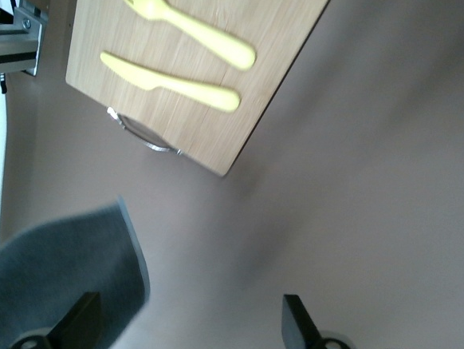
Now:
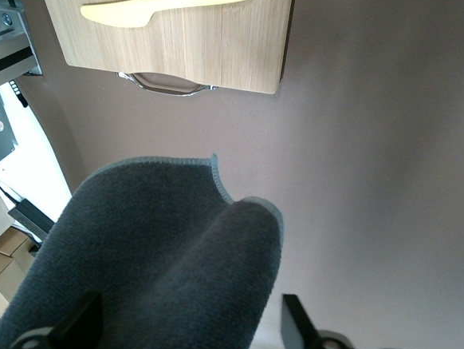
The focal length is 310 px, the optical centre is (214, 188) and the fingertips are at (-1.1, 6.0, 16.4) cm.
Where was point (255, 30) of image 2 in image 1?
[226, 131]
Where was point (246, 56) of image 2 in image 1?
[213, 143]
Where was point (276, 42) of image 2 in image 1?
[236, 145]
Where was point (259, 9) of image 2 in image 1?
[233, 120]
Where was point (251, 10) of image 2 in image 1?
[228, 118]
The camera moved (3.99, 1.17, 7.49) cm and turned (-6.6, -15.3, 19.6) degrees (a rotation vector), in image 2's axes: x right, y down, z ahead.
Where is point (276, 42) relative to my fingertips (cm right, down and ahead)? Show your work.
Same point in image 1: (236, 145)
Lens distortion: small
Corrected for the turn = (236, 145) rotated by (6.6, 15.3, -19.6) degrees = (299, 85)
Shift in y = 85 - 42 = 43 px
Pixels from centre = 85 - 188 = -103 px
Depth = (focal length × move down - pixels from centre × move ahead) / shift = (310 × 1.17 - (-103) × 7.49) / 43 = (362.7 - (-771.47)) / 43 = 1134.17 / 43 = 26.4 cm
Right of the camera = (x - centre x) × depth / focal length = (276 - 214) × 26.4 / 310 = 5.3 cm
Down from the camera = (y - centre y) × depth / focal length = (42 - 188) × 26.4 / 310 = -12.4 cm
Offset = (right, down, depth) - fingertips = (5.3, -12.4, 26.4) - (-1.1, 6.0, 16.4) = (6.4, -18.4, 10.0) cm
Would the fingertips close on that exact spot? no
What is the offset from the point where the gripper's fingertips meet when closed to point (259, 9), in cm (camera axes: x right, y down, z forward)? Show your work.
Same point in image 1: (233, 120)
Lens distortion: small
Corrected for the turn = (233, 120) rotated by (6.6, 15.3, -19.6) degrees = (287, 61)
Shift in y = 61 - 9 = 52 px
Pixels from centre = 61 - 188 = -127 px
Depth = (focal length × move down - pixels from centre × move ahead) / shift = (310 × 1.17 - (-127) × 7.49) / 52 = (362.7 - (-951.23)) / 52 = 1313.93 / 52 = 25.3 cm
Right of the camera = (x - centre x) × depth / focal length = (259 - 214) × 25.3 / 310 = 3.7 cm
Down from the camera = (y - centre y) × depth / focal length = (9 - 188) × 25.3 / 310 = -14.6 cm
Offset = (right, down, depth) - fingertips = (3.7, -14.6, 25.3) - (-1.1, 6.0, 16.4) = (4.8, -20.6, 8.9) cm
Would the fingertips close on that exact spot? no
